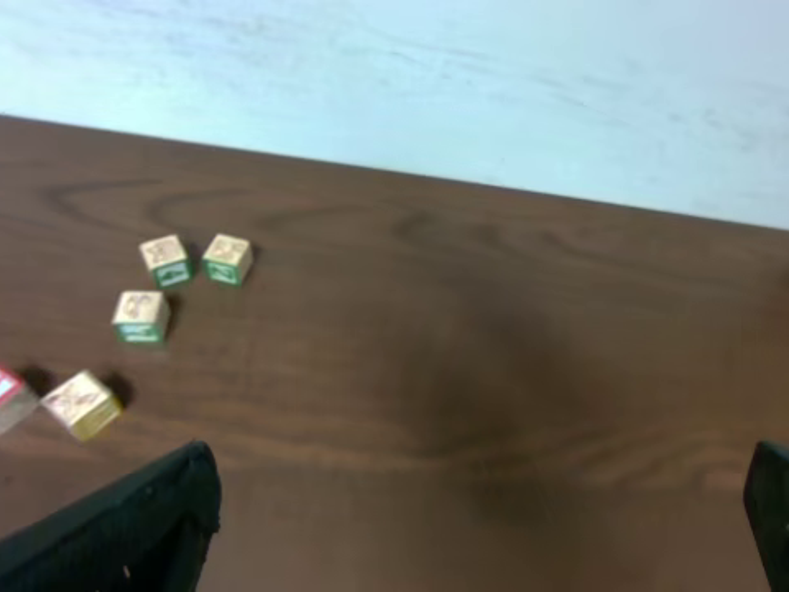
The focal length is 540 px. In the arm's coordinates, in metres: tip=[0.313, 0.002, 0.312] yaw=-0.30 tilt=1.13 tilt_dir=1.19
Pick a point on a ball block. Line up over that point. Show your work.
Ball block: pixel (81, 403)
Spot straight below the gripper: below the picture
Error right in the picture ≈ -0.227 m
Error up in the picture ≈ 0.139 m
Picture right, in the arm's axes = (cos(yaw), sin(yaw)) = (cos(-0.30), sin(-0.30)) = (0.955, -0.296)
Picture up, in the arm's axes = (-sin(yaw), cos(yaw)) = (0.296, 0.955)
Move = error right · picture right + error up · picture up = -0.227 · (0.955, -0.296) + 0.139 · (0.296, 0.955) = (-0.176, 0.200) m
New position = tip + move = (0.313, 0.002) + (-0.176, 0.200) = (0.137, 0.202) m
Length of the move = √((-0.176)² + 0.200²) = 0.266 m
Already lined up (within 0.02 m)? 0.266 ≥ 0.02, so no
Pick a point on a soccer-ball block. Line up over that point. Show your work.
Soccer-ball block: pixel (227, 255)
Spot straight below the gripper: below the picture
Error right in the picture ≈ -0.172 m
Error up in the picture ≈ 0.288 m
Picture right, in the arm's axes = (cos(yaw), sin(yaw)) = (cos(-0.30), sin(-0.30)) = (0.955, -0.296)
Picture up, in the arm's axes = (-sin(yaw), cos(yaw)) = (0.296, 0.955)
Move = error right · picture right + error up · picture up = -0.172 · (0.955, -0.296) + 0.288 · (0.296, 0.955) = (-0.079, 0.326) m
New position = tip + move = (0.313, 0.002) + (-0.079, 0.326) = (0.234, 0.328) m
Length of the move = √((-0.079)² + 0.326²) = 0.335 m
Already lined up (within 0.02 m)? 0.335 ≥ 0.02, so no
